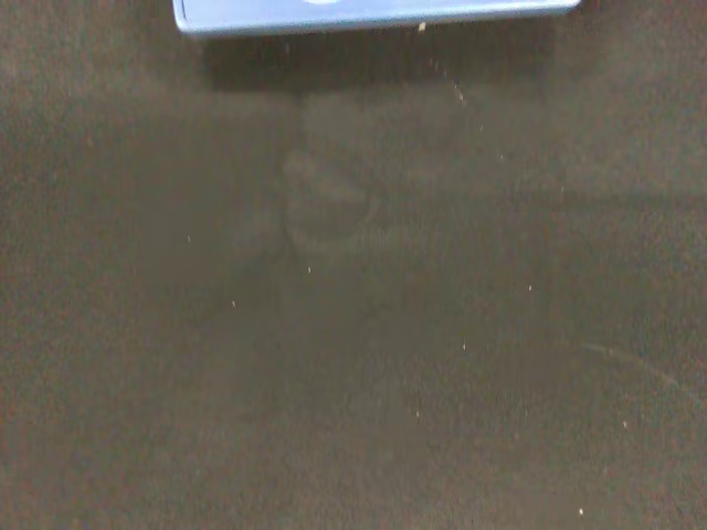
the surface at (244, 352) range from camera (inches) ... 10.3
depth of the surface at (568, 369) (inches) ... 10.2
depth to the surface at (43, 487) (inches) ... 9.9
